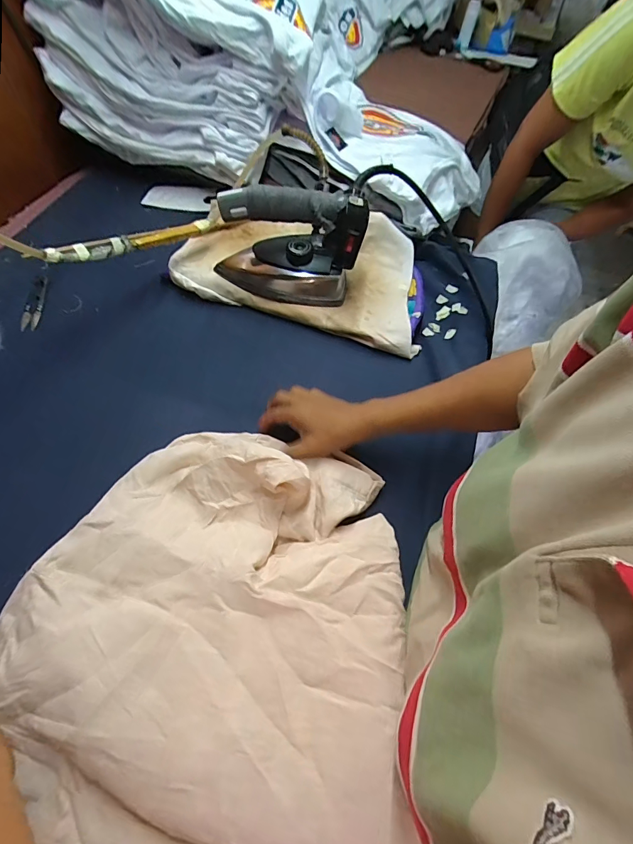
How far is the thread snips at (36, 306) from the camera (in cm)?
57.6
